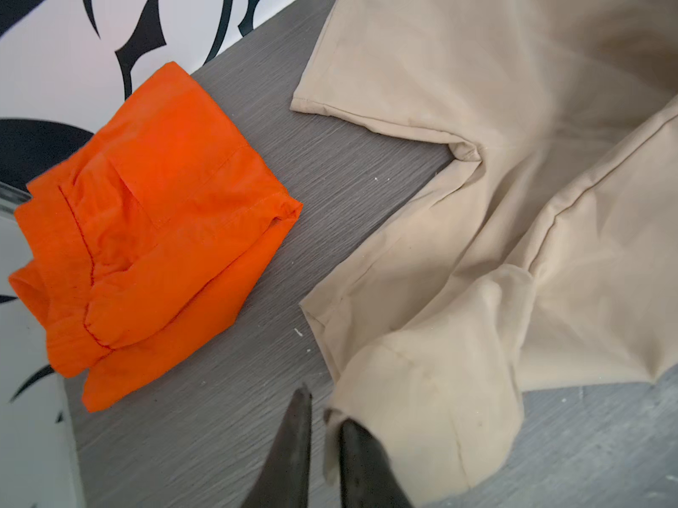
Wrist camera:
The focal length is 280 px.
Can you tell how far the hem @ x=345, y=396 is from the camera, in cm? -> The hem @ x=345, y=396 sits about 8.4 cm away.
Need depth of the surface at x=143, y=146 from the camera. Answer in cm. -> About 31.6 cm.
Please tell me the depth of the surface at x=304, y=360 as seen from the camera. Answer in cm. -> The depth is 25.8 cm.
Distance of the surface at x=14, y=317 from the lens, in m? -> The depth is 0.342 m.
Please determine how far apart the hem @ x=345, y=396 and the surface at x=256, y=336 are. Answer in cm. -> It comes to 20.7 cm.
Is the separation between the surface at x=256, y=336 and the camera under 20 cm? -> no
